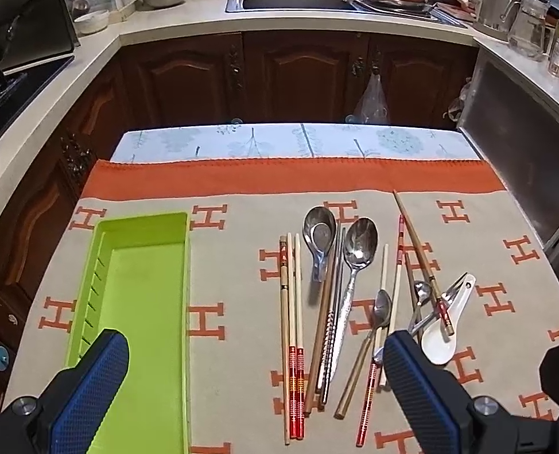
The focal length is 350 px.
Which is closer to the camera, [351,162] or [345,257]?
[345,257]

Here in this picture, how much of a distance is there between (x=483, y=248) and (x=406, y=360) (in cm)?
41.3

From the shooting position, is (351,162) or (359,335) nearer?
(359,335)

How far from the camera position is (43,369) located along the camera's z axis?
293mm

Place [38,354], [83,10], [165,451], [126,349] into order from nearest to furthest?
[126,349]
[165,451]
[38,354]
[83,10]

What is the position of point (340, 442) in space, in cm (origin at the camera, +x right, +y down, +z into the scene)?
(5.7, 19.1, 27.0)

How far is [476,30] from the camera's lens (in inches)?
37.24

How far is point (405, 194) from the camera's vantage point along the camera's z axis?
0.497 metres

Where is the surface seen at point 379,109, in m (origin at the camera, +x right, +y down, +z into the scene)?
(0.316, -0.365, 1.037)

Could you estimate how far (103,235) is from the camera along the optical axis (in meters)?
0.394

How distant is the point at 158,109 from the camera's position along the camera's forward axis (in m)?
1.004

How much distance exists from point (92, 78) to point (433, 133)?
2.417 feet

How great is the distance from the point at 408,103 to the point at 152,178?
89.9cm

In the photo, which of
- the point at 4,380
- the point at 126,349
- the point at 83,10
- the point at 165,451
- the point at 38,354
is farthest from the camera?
the point at 83,10

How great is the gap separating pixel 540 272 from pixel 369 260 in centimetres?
26.2

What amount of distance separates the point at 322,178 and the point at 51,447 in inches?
19.11

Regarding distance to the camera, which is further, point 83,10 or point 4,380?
point 83,10

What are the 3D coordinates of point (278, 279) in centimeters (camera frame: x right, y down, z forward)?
(-0.1, 5.9, 39.2)

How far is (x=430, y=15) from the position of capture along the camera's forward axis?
1005 millimetres

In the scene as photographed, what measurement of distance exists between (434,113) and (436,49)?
0.237m

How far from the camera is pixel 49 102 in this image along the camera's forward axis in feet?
1.724

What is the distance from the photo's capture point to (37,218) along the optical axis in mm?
501

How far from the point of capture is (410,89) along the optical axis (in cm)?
103.0
